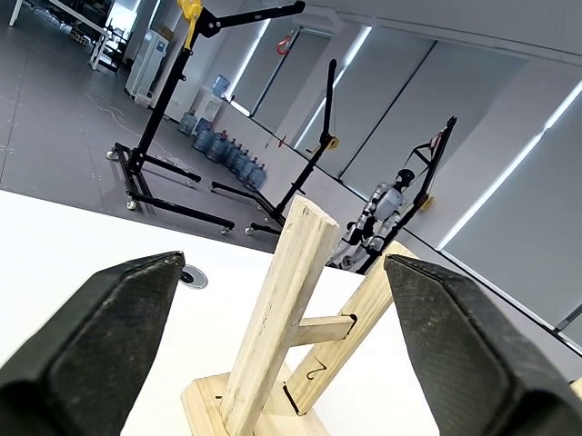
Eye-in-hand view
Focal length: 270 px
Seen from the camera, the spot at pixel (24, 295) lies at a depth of 0.268 m.
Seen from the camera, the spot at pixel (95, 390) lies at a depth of 0.056 m.
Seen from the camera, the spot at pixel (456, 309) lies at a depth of 0.061 m.
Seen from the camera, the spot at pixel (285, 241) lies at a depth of 0.170 m.
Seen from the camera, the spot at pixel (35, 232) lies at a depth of 0.338 m.
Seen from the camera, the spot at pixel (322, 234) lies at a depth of 0.148 m.
